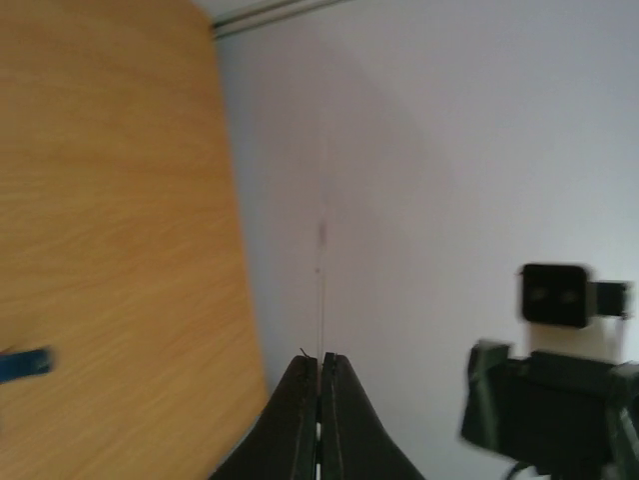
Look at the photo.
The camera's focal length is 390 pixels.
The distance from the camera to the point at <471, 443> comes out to 23 cm.
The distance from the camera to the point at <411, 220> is 66 cm.
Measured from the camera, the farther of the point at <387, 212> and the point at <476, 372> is the point at <387, 212>.
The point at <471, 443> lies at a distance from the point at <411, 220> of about 46 cm.
